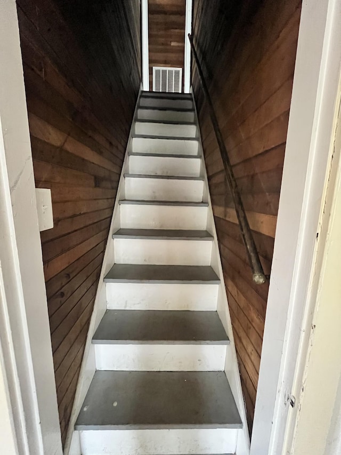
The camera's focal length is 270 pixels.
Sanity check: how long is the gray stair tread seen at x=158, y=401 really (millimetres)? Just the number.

633

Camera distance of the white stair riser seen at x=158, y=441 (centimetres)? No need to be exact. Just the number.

112

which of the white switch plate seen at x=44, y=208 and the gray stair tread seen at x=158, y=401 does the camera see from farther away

gray stair tread

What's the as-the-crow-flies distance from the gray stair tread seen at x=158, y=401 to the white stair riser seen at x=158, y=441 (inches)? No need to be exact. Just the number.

6

